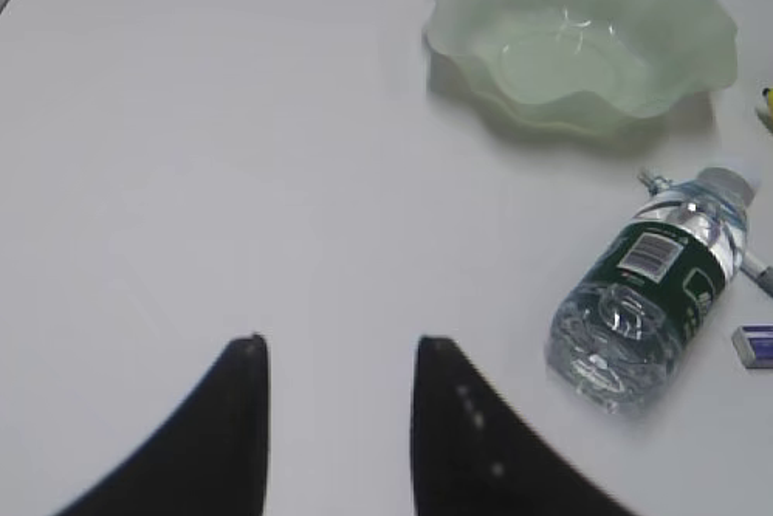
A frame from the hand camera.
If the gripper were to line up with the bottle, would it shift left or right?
Right.

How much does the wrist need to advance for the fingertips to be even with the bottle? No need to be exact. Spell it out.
Nine inches.

